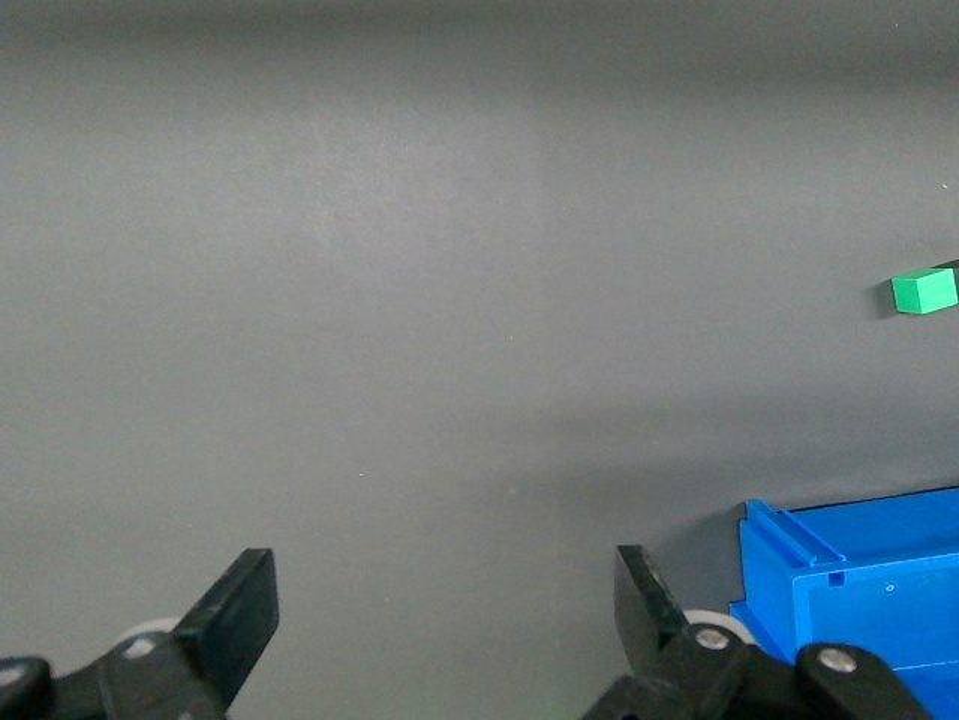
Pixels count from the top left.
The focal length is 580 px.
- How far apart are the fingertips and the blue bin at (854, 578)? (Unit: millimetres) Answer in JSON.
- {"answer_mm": 445}
